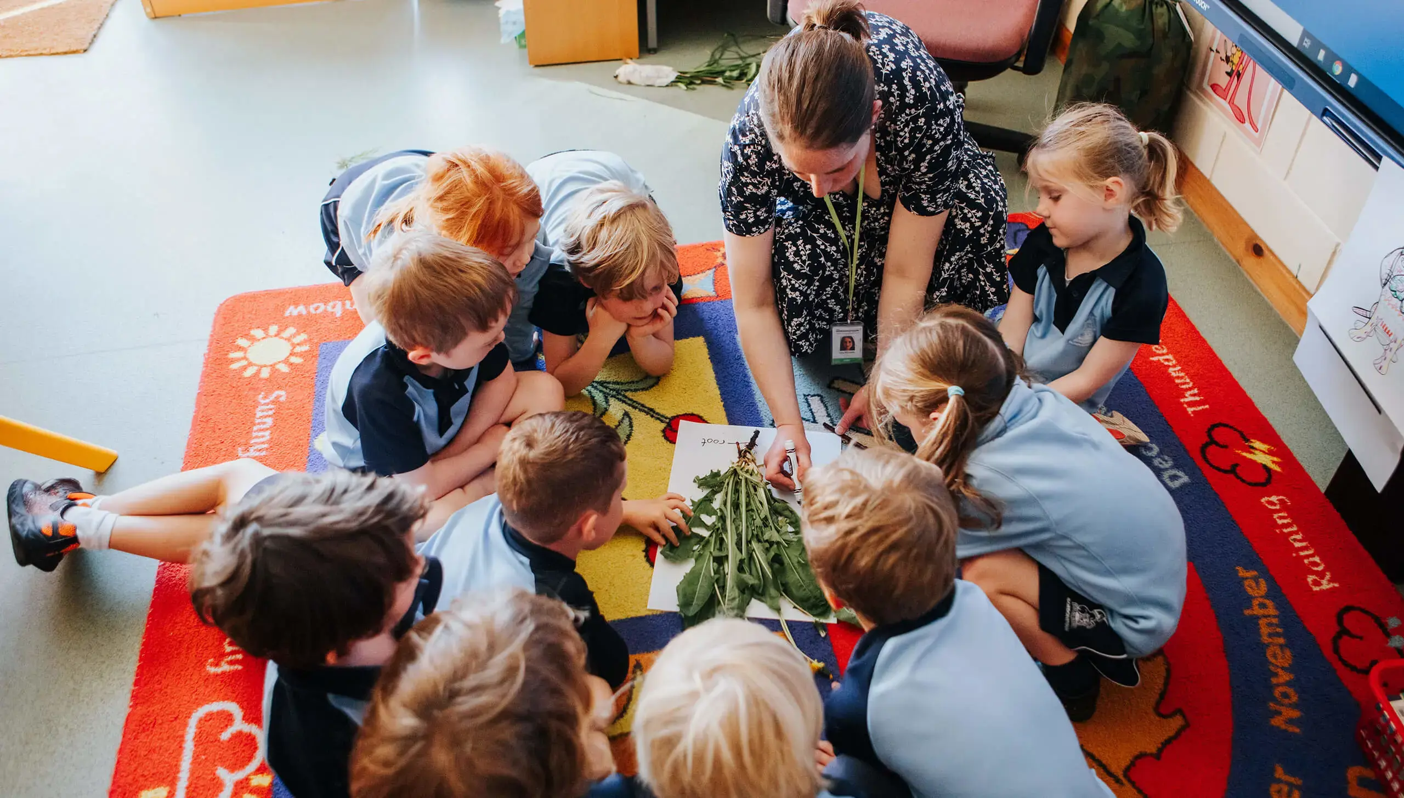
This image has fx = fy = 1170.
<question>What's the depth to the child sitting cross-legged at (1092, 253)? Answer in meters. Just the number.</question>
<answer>2.37</answer>
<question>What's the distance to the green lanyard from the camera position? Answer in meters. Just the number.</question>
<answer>2.48</answer>
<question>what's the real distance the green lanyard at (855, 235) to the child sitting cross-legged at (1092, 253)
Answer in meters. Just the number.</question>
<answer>0.48</answer>
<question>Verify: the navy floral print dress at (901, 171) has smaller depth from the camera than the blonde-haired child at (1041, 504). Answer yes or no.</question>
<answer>no</answer>
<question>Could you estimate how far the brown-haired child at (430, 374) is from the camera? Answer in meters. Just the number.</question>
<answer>2.15</answer>
